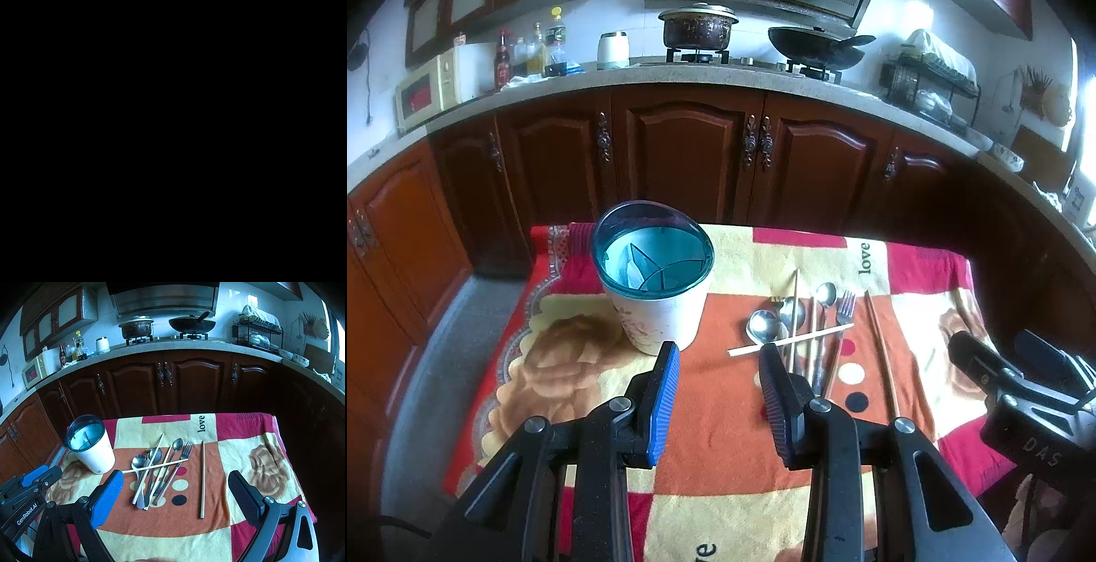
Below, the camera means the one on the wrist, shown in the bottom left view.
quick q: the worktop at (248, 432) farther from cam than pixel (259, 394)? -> Nope
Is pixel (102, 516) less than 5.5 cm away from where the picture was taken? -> Nope
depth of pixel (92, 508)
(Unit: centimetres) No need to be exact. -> About 6 cm
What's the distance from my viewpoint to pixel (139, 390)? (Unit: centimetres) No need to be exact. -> About 78 cm
